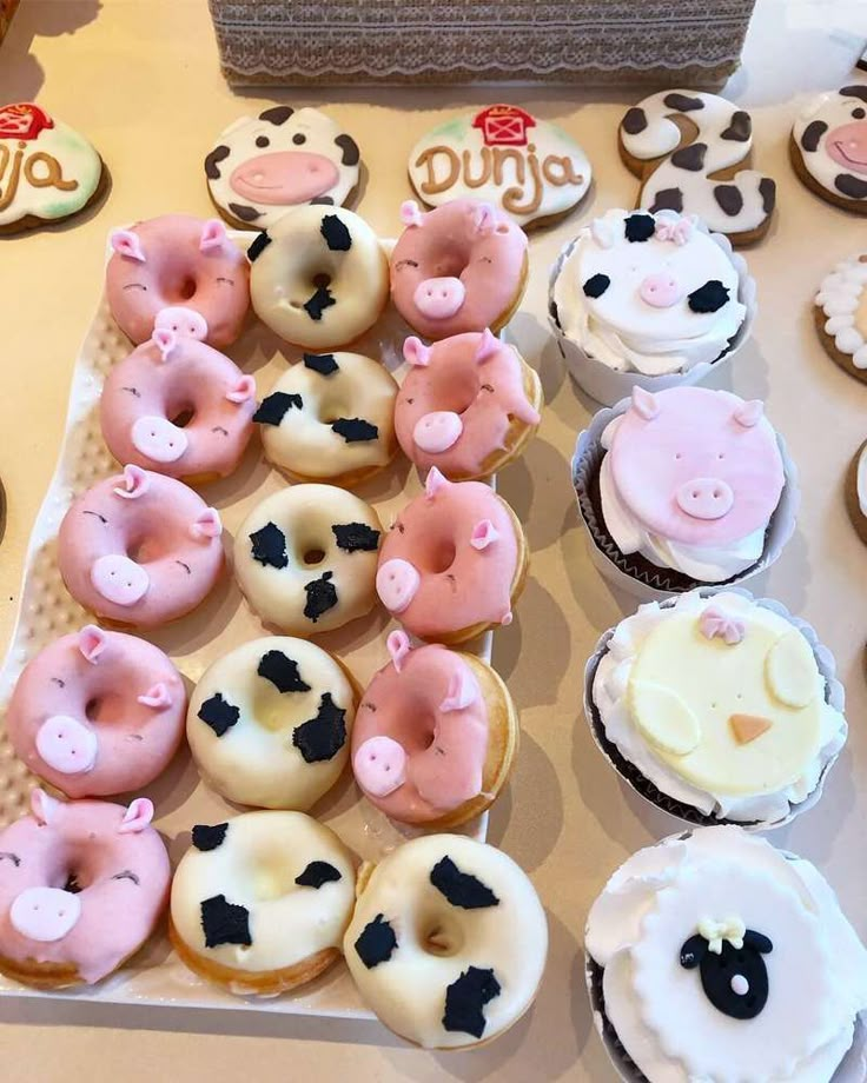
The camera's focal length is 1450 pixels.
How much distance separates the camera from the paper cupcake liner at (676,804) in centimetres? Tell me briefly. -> 42.4 cm, roughly.
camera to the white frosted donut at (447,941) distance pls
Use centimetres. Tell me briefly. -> Maybe 41.1 cm.
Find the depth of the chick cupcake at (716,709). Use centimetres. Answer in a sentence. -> It's about 41.8 cm away.
